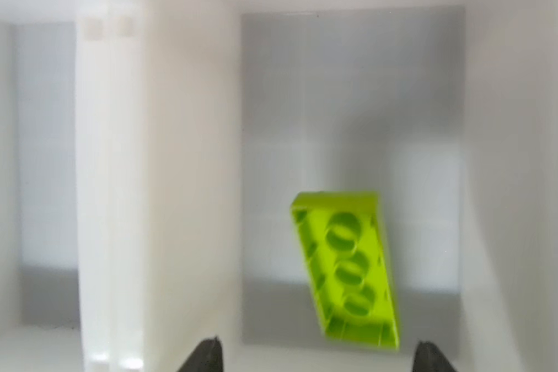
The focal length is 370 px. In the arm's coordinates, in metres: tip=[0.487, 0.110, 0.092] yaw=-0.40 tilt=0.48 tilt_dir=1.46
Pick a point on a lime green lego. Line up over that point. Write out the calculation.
Lime green lego: at (345, 269)
Going straight down, the gripper lands at: (331, 293)
Error right in the image ≈ 0.005 m
Error up in the image ≈ 0.010 m
Image right, in the arm's axes = (cos(yaw), sin(yaw)) = (cos(-0.40), sin(-0.40)) = (0.921, -0.389)
Image up, in the arm's axes = (-sin(yaw), cos(yaw)) = (0.389, 0.921)
Move = error right · image right + error up · image up = 0.005 · (0.921, -0.389) + 0.010 · (0.389, 0.921) = (0.008, 0.007) m
New position = tip + move = (0.487, 0.110) + (0.008, 0.007) = (0.495, 0.117) m
Distance to move = √(0.008² + 0.007²) = 0.011 m
Already lined up (within 0.02 m)? 0.011 < 0.02, so yes
